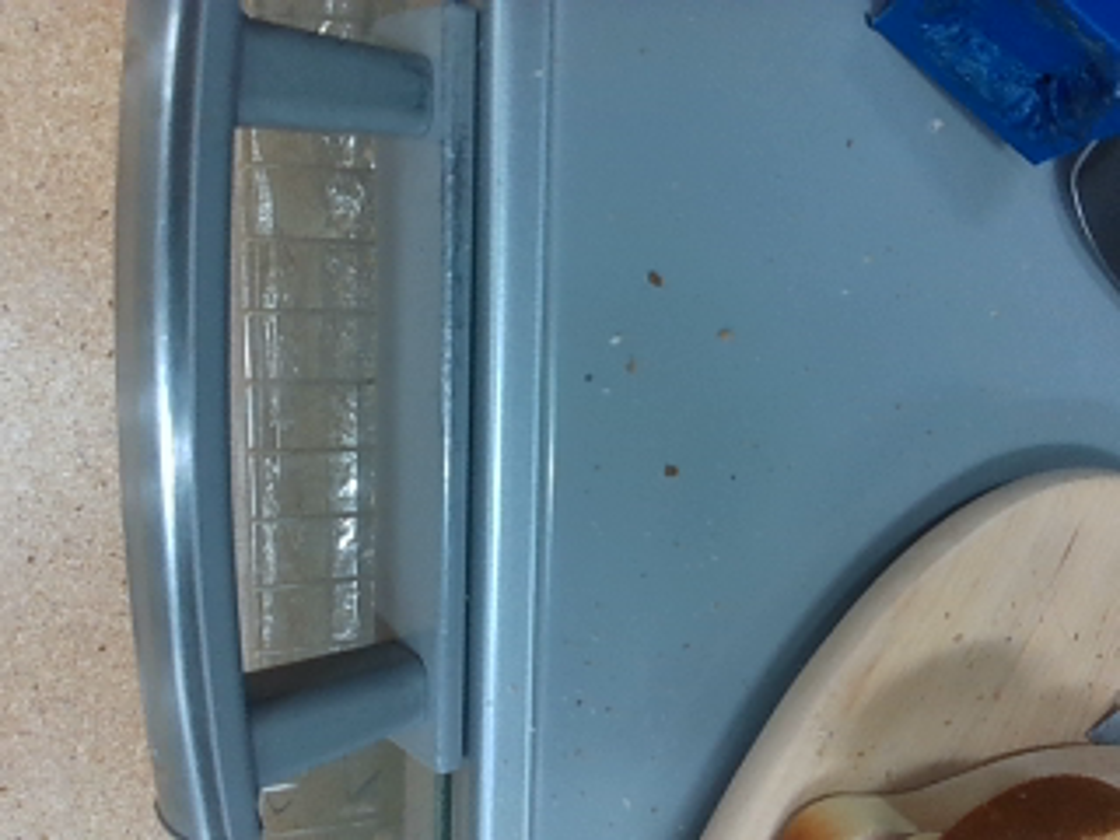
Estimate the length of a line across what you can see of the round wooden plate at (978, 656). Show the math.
Real size ≈ 4.2 cm
Opposite edges: (885, 575), (948, 776)
Size in pixels = sqrt((948 - 885)^2 + (776 - 575)^2) = 211 px
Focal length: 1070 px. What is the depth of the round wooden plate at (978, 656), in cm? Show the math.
Distance = focal length * real size / size in pixels = 1070 * 4.2 / 211 = 21.3 cm
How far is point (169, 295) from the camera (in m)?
0.147
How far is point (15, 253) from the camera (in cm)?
36.7
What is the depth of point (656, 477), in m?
0.191
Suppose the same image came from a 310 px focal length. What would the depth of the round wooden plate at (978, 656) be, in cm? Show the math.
Distance = focal length * real size / size in pixels = 310 * 4.2 / 211 = 6.2 cm
